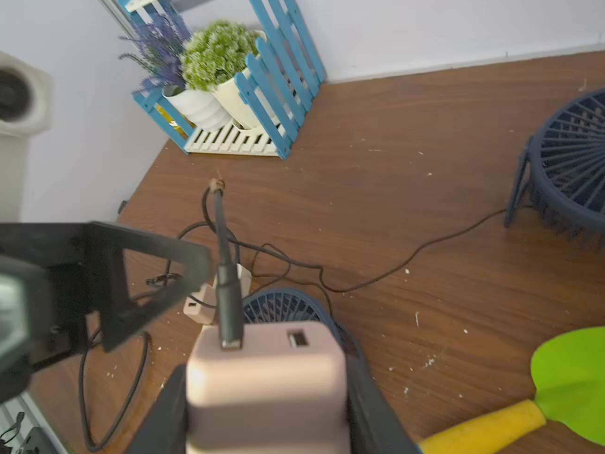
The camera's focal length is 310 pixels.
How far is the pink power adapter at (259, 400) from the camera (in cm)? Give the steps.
Real span ≈ 3.8 cm
Edge pixels: (186, 400), (346, 400)
Span in the image = 346 − 186 = 160 px
Depth = focal length × real span ÷ span in the image = 310 × 3.8 ÷ 160 = 7.4 cm
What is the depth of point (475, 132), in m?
0.41
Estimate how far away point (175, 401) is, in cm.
7.6
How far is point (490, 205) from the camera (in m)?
0.36
